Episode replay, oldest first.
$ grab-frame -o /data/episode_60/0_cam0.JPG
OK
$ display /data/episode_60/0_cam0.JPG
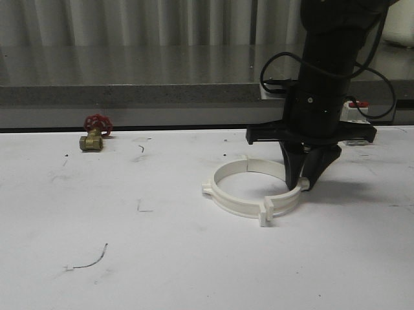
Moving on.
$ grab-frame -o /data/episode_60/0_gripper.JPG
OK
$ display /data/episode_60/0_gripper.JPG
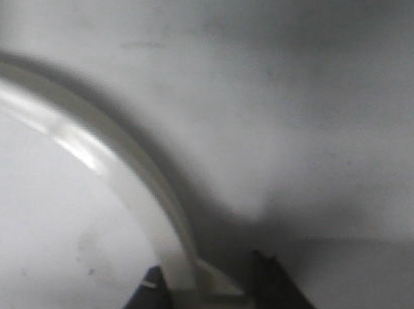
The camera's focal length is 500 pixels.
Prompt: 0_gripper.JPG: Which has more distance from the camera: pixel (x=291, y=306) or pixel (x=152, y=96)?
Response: Pixel (x=152, y=96)

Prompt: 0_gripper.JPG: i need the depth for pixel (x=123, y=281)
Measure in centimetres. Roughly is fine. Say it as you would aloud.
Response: Thirteen centimetres

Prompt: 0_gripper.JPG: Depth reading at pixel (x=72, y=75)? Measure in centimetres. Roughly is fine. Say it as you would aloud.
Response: Twelve centimetres

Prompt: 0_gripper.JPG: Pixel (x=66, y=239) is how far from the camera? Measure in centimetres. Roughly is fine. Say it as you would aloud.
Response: Thirteen centimetres

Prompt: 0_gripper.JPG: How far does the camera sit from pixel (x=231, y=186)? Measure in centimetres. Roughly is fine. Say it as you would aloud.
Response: Twelve centimetres

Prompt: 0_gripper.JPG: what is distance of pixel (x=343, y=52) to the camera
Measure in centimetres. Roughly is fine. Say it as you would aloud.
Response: Eleven centimetres

